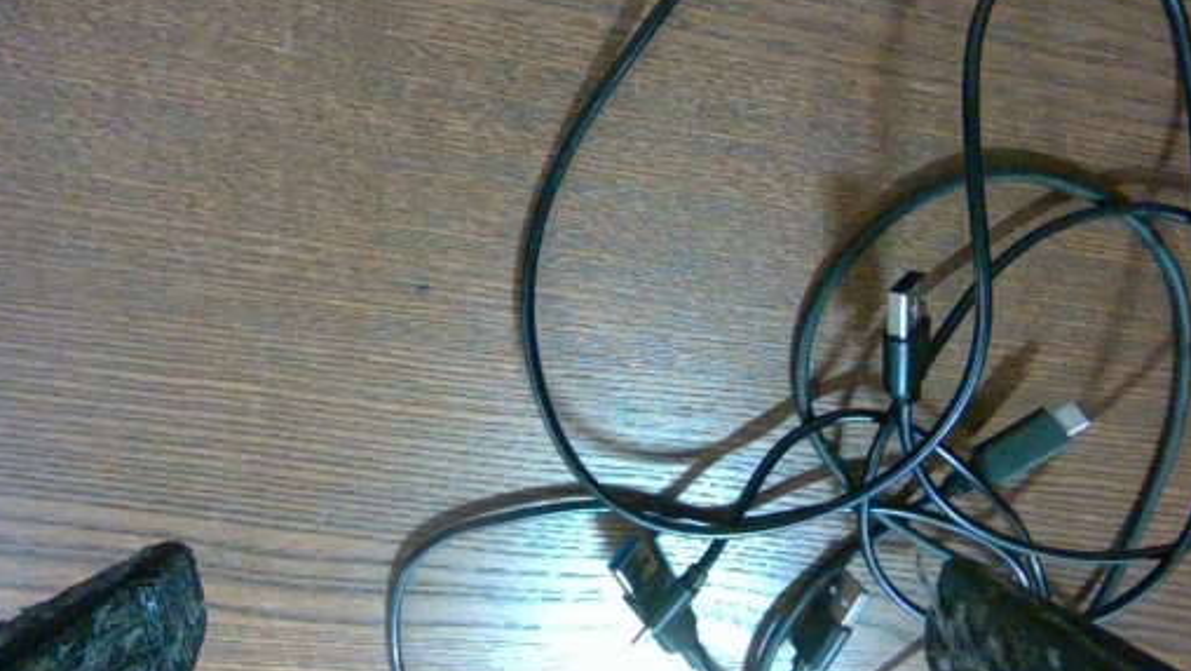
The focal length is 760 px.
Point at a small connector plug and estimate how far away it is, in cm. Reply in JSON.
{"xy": [903, 341], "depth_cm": 19.4}
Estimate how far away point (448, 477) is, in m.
0.205
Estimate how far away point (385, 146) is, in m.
0.178
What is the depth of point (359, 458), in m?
0.200
